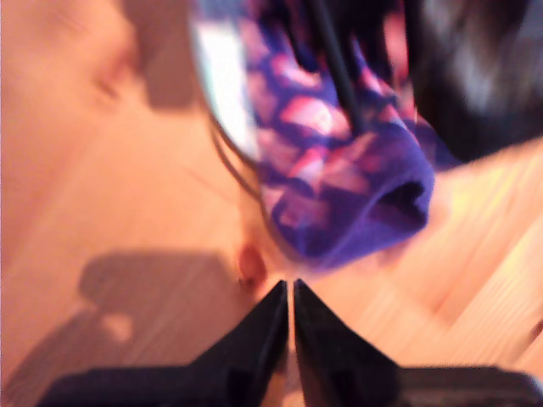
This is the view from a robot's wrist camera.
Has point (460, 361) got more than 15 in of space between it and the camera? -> no
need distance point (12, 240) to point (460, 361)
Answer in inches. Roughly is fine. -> 11 in
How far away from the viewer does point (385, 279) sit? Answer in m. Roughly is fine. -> 0.22 m
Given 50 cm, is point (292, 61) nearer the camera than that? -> yes
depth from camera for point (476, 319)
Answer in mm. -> 224 mm
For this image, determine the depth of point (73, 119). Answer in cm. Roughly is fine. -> 22 cm
